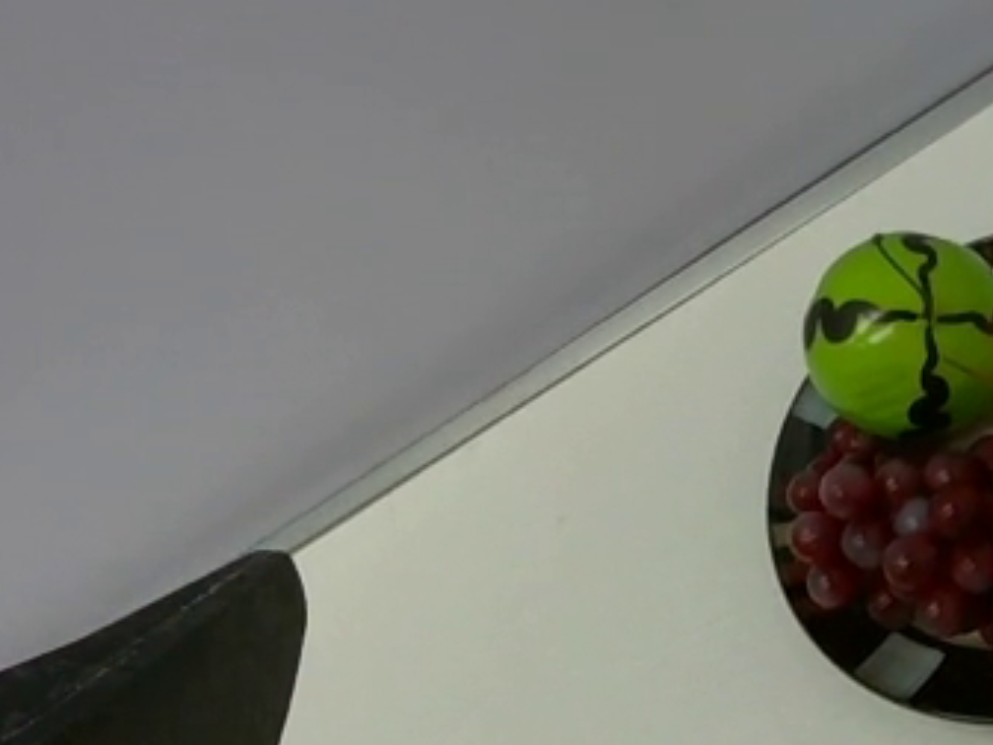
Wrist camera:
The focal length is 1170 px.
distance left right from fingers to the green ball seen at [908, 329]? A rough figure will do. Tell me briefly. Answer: From here, 4 inches right.
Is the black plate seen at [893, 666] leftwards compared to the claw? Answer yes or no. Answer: No.
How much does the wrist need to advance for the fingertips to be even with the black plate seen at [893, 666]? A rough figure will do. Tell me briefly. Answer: About 6 inches, forward only.
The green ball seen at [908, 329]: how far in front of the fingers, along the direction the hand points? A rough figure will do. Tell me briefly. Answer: The green ball seen at [908, 329]: 9 inches.
